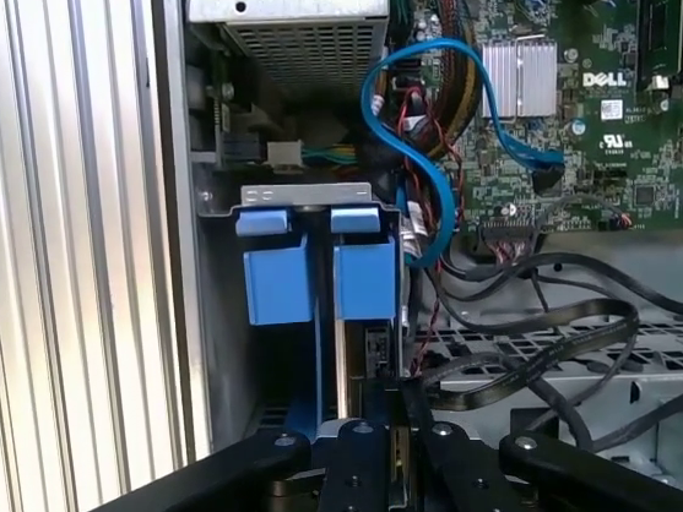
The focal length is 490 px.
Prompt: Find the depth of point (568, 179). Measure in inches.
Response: 11.7

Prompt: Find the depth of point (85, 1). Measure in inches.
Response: 12.0

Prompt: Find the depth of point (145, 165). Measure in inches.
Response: 12.5

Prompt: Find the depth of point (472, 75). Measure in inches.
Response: 8.8

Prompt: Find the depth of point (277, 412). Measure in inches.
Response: 10.1

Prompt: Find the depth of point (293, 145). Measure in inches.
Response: 8.4

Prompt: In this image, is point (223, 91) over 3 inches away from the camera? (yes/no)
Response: Yes.

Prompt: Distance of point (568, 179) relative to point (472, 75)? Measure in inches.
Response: 4.5

